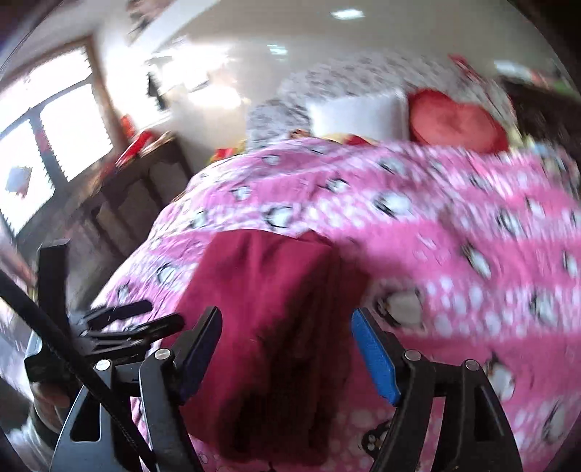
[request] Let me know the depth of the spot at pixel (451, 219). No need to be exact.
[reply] 0.22 metres
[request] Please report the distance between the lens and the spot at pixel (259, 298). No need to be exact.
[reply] 0.19 metres
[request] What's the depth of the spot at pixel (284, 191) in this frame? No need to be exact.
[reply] 0.39 metres
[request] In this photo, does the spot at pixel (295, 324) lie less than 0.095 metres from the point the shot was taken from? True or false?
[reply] false
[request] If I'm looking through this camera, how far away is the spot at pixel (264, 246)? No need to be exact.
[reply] 0.25 metres
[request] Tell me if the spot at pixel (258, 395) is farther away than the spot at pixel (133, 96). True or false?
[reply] false
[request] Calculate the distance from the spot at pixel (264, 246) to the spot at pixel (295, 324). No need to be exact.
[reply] 0.11 metres
